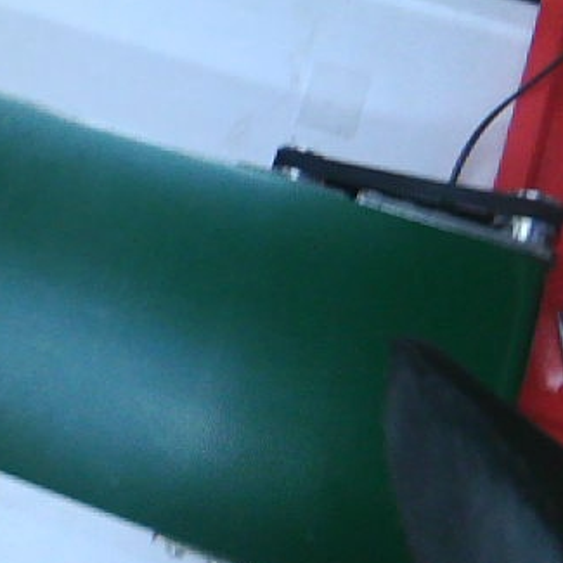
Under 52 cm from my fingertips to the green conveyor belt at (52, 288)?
Yes.
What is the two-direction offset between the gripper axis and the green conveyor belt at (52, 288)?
Left by 5.1 cm and down by 8.8 cm.
